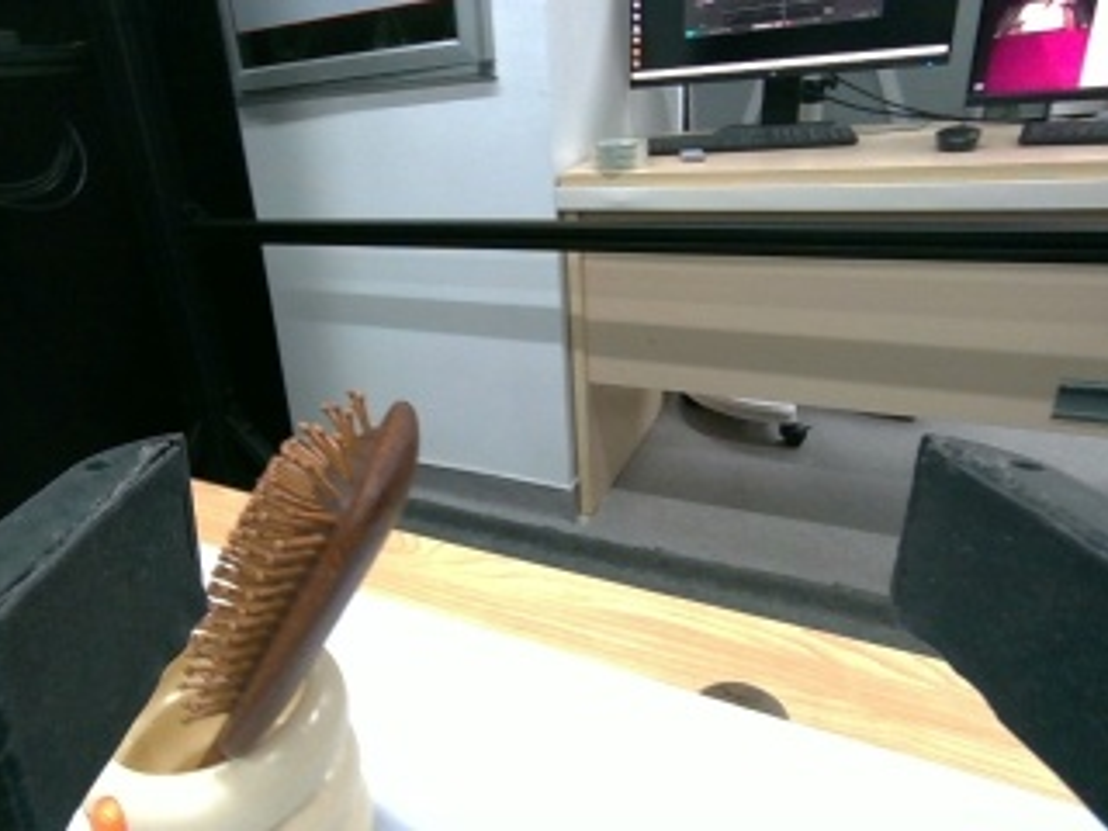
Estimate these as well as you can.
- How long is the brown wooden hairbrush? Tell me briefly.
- 0.106 m, roughly.
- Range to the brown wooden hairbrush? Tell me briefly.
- Around 0.218 m.
